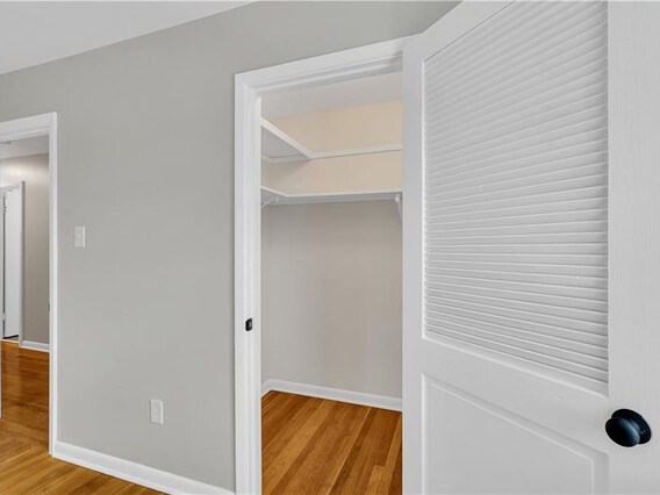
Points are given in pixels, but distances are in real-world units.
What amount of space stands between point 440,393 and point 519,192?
0.69 metres

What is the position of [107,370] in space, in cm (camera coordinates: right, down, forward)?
(-121, 67, 194)

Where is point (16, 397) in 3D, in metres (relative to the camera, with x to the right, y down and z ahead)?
(-2.55, 1.22, 2.89)

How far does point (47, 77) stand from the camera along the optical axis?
2110 millimetres

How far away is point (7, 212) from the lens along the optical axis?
457cm

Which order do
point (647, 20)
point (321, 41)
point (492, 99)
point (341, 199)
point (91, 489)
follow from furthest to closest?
point (341, 199) → point (91, 489) → point (321, 41) → point (492, 99) → point (647, 20)

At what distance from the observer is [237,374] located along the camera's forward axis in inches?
64.7

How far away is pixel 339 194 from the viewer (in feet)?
8.14

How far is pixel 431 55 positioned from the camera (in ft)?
3.97

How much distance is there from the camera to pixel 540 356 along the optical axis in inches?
35.9

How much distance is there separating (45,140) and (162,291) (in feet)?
9.90

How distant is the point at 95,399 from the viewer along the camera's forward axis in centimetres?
198

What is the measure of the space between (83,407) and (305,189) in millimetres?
2001

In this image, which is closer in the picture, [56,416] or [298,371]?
[56,416]

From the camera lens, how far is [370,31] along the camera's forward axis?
1.45m

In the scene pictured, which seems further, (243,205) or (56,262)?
(56,262)

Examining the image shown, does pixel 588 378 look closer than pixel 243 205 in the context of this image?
Yes

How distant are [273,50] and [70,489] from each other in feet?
7.73

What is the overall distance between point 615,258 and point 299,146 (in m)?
2.11

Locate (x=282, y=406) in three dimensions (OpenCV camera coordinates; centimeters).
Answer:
(-36, 121, 274)

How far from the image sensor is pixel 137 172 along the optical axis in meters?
1.87

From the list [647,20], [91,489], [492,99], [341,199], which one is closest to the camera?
[647,20]

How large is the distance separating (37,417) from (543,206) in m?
3.37
